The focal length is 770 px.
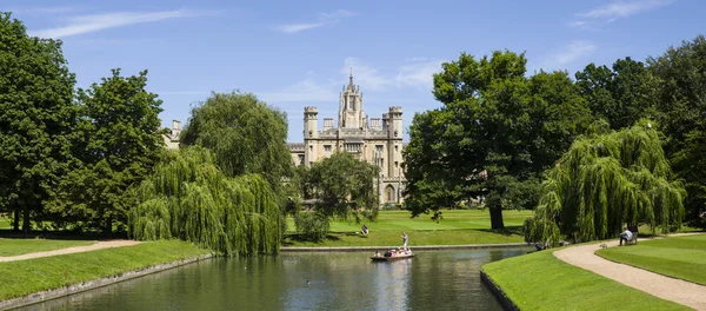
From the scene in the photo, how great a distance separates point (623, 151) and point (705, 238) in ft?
25.6

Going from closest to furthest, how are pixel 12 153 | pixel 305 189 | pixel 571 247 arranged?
pixel 571 247
pixel 12 153
pixel 305 189

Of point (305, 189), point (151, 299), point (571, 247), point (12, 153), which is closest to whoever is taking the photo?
point (151, 299)

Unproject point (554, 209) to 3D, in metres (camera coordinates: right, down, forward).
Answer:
(10.65, 2.83, 40.72)

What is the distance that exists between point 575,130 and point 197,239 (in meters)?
32.3

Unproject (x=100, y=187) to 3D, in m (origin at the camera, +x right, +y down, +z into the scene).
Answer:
(-15.27, 1.96, 46.66)

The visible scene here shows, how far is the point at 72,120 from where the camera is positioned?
166ft

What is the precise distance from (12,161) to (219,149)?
12456 mm

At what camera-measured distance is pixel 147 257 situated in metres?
37.8

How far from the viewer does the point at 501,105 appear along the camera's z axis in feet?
193

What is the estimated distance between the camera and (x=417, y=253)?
4984cm

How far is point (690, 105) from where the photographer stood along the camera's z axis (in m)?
53.6

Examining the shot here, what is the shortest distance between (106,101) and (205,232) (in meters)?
12.6

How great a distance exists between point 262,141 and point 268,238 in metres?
8.38

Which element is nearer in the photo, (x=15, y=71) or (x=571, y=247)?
(x=571, y=247)

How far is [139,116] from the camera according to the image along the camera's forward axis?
51438 mm

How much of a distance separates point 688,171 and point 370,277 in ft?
80.5

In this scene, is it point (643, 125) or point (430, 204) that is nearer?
point (643, 125)

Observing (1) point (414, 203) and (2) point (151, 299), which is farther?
(1) point (414, 203)

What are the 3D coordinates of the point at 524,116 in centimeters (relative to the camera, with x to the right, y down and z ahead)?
(1282, -295, 5778)

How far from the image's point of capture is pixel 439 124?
6066 centimetres

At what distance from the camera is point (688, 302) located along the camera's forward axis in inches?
701

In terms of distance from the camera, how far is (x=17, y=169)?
152 ft
